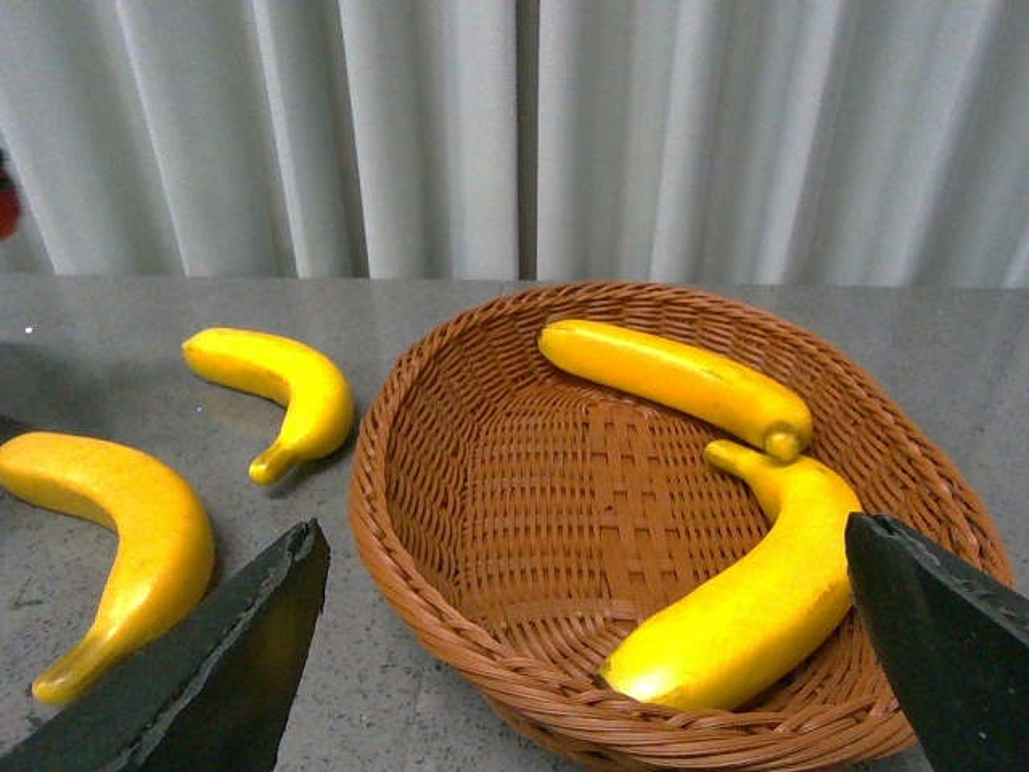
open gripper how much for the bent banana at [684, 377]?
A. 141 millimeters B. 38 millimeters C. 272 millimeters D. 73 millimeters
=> B.
